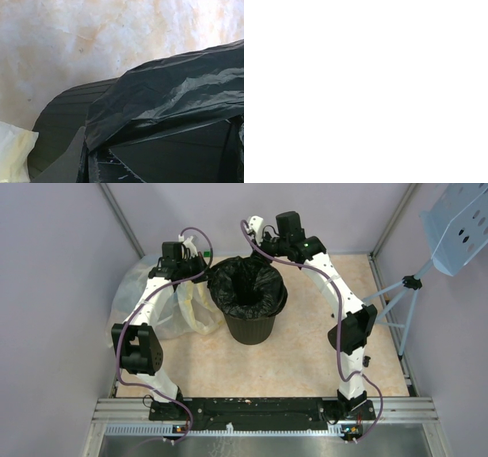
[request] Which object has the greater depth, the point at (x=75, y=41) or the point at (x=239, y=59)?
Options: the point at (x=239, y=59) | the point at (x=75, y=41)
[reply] the point at (x=75, y=41)
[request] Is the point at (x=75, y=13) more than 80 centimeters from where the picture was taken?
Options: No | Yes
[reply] No
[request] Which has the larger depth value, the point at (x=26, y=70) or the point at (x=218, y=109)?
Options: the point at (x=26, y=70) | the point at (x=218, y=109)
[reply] the point at (x=26, y=70)
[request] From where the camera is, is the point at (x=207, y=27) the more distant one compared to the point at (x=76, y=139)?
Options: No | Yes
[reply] Yes
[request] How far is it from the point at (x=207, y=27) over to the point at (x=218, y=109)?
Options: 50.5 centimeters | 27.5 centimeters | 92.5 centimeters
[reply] 50.5 centimeters
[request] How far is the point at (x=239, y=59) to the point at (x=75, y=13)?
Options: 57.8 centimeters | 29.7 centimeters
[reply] 29.7 centimeters
